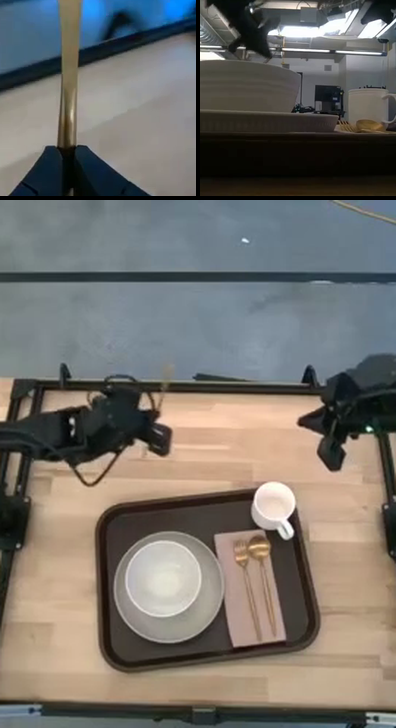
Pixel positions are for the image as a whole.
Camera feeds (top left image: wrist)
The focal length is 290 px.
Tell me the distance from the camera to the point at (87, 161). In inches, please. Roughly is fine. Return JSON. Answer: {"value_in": 3}
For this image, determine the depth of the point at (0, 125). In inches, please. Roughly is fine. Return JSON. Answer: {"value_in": 14}
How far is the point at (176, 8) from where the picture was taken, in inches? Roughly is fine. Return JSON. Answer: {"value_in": 103}
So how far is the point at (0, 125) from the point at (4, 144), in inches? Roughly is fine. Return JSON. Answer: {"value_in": 1}
